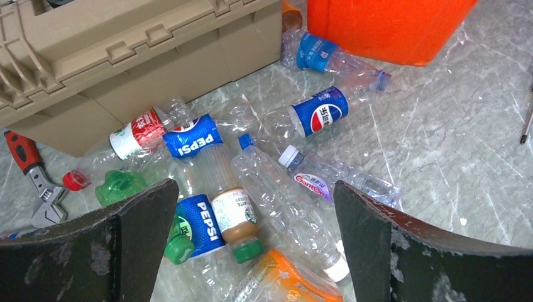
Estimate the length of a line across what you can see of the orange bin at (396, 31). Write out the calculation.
Physical size ≈ 22.4 cm
Edges: (311, 33), (452, 33)
Apparent size = 452 - 311 = 141 px
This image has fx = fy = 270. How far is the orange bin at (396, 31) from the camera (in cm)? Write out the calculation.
Depth = focal length · physical size / apparent size = 270 · 22.4 / 141 = 42.9 cm
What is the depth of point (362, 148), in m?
0.434
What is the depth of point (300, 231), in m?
0.375
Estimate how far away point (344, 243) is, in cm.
12.9
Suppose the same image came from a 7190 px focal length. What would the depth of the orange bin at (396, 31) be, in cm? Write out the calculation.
Depth = focal length · physical size / apparent size = 7190 · 22.4 / 141 = 1142.2 cm
